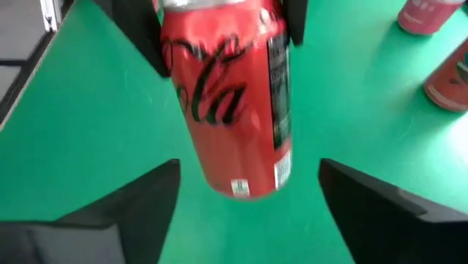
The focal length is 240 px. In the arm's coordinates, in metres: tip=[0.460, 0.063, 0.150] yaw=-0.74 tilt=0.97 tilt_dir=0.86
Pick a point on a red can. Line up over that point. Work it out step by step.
Red can: at (230, 103)
Spot straight below the gripper: (249, 237)
Gap right in the image ≈ -0.011 m
Gap up in the image ≈ 0.024 m
Image right, in the arm's axes = (cos(yaw), sin(yaw)) = (cos(-0.74), sin(-0.74)) = (0.738, -0.674)
Image up, in the arm's axes = (-sin(yaw), cos(yaw)) = (0.674, 0.738)
Move = gap right · image right + gap up · image up = -0.011 · (0.738, -0.674) + 0.024 · (0.674, 0.738) = (0.008, 0.025) m
New position = tip + move = (0.460, 0.063) + (0.008, 0.025) = (0.468, 0.088) m
Distance to move = √(0.008² + 0.025²) = 0.026 m
Lined up already (within 0.02 m)? 0.026 ≥ 0.02, so no
